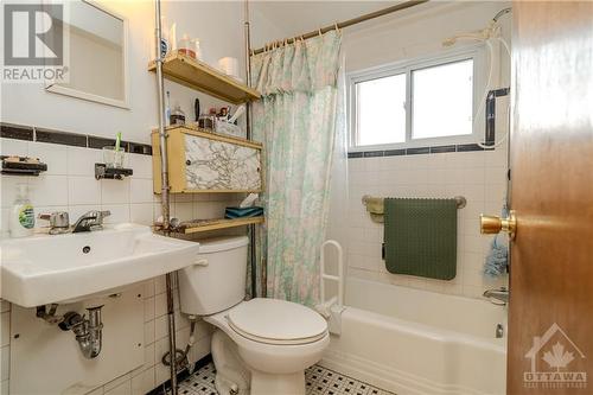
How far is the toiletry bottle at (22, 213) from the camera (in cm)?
91.4
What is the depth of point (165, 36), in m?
1.332
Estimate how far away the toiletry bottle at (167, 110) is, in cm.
135.3
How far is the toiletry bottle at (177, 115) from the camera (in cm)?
135.0
